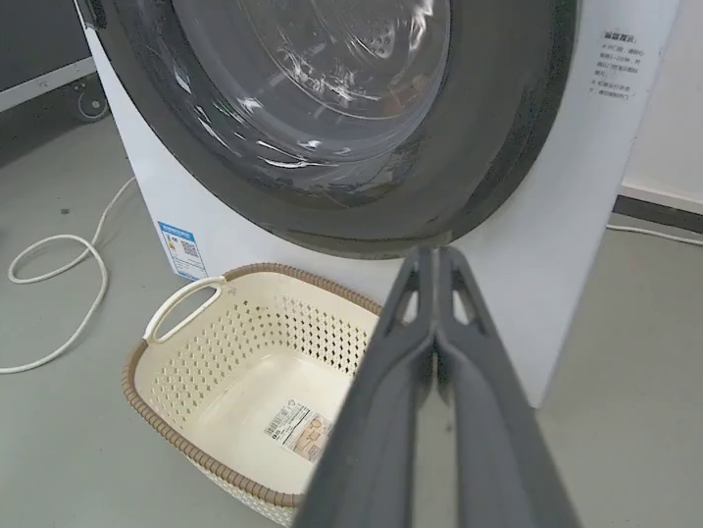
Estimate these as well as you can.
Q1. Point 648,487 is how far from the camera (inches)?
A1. around 21.5in

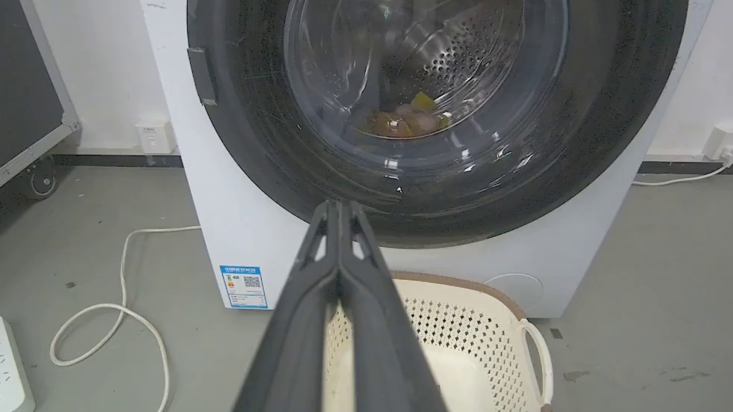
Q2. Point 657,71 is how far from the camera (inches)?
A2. around 14.1in

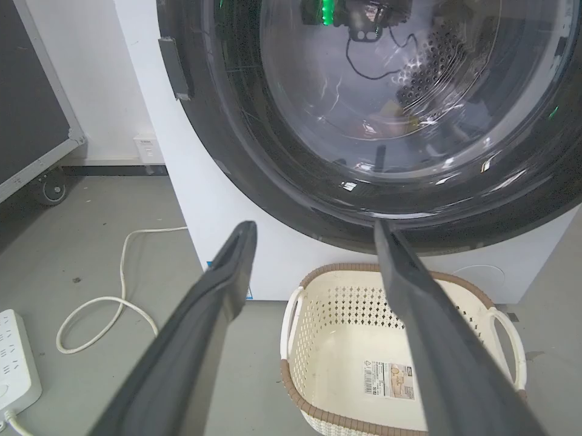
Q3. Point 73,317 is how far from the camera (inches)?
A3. around 26.3in

